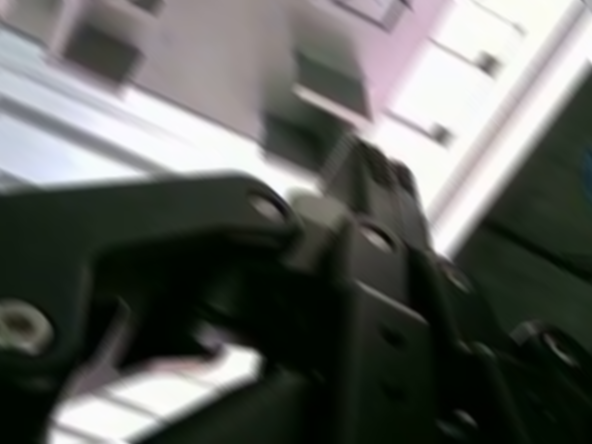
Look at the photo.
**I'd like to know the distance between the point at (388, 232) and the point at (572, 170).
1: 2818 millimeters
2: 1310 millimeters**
2

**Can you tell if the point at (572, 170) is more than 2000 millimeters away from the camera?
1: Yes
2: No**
2

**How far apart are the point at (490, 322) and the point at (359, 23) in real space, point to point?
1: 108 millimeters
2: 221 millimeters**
2

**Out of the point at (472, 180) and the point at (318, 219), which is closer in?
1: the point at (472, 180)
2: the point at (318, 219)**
2

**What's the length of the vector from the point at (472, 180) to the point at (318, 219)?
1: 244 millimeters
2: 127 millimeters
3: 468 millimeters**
1

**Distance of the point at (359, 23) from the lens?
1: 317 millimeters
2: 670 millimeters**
1

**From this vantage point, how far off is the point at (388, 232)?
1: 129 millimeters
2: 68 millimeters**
1

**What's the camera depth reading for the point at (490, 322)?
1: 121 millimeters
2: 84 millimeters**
1

